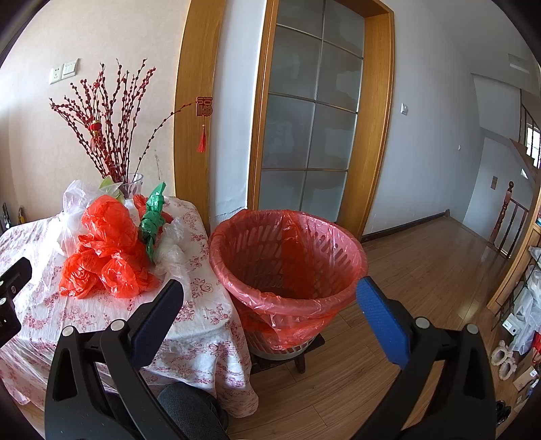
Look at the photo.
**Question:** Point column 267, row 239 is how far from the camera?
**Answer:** 486 millimetres

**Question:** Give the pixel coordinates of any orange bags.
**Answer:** column 108, row 250

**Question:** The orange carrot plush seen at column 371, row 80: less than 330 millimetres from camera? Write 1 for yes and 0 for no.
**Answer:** Not found

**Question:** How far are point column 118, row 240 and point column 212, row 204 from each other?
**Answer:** 778 millimetres

